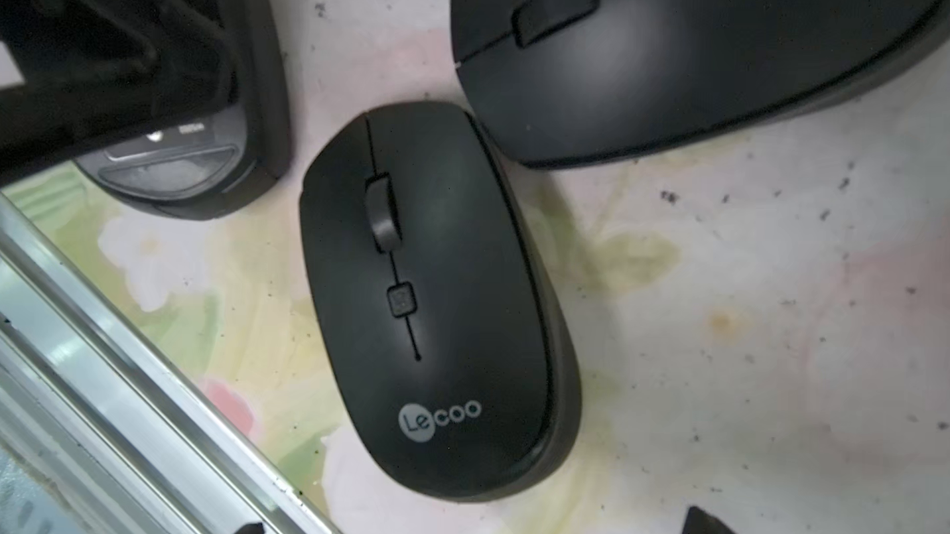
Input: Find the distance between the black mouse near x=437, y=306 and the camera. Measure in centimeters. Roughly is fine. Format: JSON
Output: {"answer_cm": 10}
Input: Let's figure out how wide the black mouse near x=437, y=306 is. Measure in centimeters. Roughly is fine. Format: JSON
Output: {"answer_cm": 6}
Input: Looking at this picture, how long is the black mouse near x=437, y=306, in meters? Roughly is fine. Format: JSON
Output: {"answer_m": 0.09}
